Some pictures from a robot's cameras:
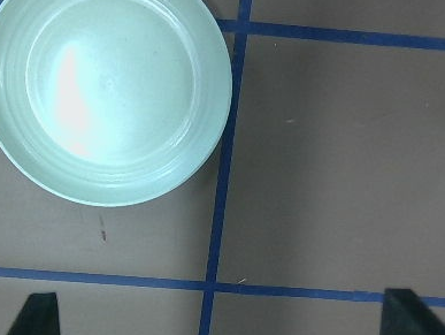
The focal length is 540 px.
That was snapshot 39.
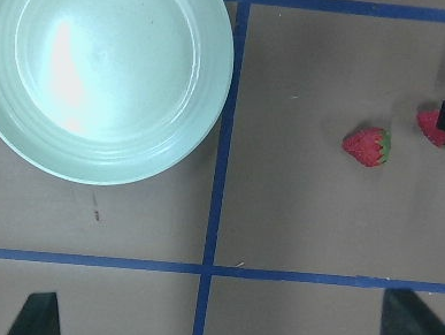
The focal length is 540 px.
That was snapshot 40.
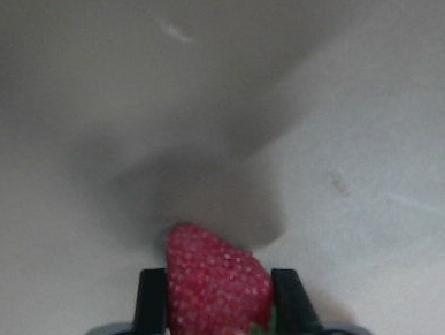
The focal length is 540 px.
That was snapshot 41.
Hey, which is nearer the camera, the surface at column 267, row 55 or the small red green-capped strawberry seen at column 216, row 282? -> The surface at column 267, row 55.
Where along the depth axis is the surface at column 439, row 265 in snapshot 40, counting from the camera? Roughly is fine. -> 51 cm.
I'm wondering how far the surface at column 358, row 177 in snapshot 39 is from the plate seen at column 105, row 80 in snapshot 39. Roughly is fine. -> 24 cm.
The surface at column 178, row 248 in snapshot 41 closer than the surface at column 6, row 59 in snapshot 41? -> Nope.
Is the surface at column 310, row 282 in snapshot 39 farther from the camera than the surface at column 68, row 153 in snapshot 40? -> Yep.
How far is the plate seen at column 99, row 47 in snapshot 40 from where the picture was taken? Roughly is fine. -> 41 cm.
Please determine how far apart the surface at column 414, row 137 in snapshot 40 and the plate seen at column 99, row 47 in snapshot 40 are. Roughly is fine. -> 27 cm.
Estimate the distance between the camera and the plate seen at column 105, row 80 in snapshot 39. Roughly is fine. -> 43 cm.
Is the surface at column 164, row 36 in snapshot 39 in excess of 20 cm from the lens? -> Yep.
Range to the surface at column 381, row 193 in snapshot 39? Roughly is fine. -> 49 cm.
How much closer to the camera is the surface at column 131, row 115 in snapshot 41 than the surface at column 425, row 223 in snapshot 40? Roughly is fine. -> 37 cm.
